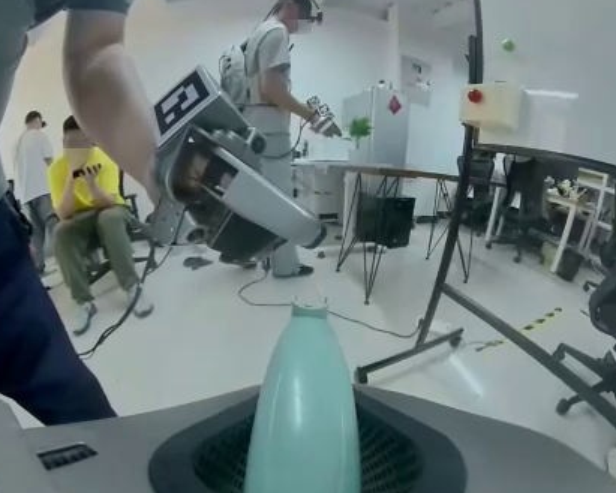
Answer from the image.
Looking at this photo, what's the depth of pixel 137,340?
1.16m
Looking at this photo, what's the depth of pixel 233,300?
1.61m
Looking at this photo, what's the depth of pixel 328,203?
3.41m
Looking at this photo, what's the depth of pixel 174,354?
1.09m
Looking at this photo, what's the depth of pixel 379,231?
2.42m
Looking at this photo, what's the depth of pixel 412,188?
3.48m
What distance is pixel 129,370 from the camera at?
0.94m
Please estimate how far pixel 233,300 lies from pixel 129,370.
0.83m
